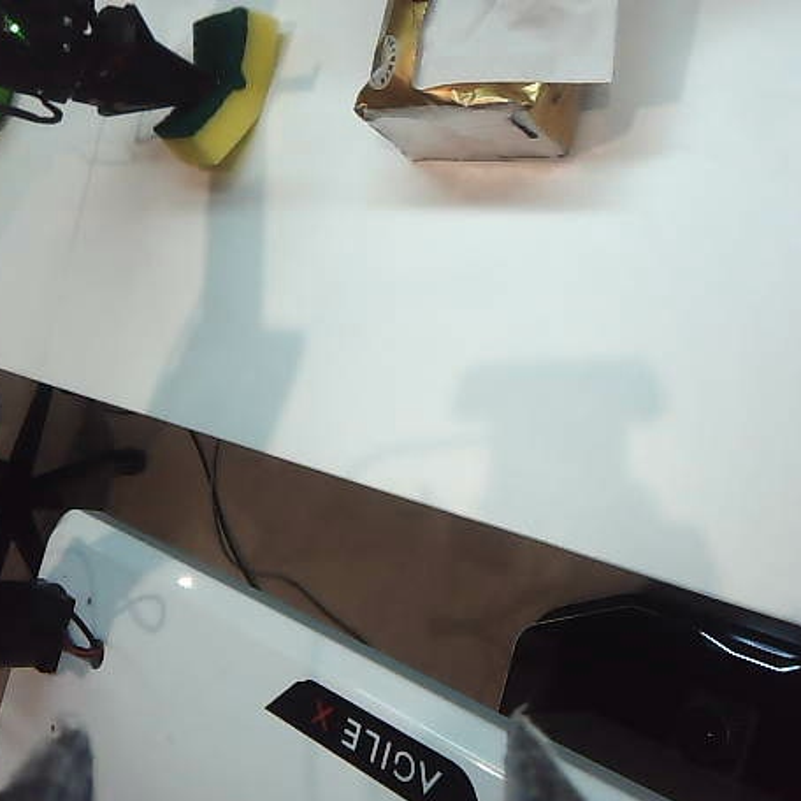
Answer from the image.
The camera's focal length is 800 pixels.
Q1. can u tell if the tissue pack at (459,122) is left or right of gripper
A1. My answer: right.

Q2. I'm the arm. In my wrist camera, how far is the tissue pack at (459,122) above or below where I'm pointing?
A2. 0.5 centimetres up in the tool frame.

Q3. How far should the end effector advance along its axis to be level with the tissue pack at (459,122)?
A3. The tissue pack at (459,122) is 32.7 centimetres ahead.

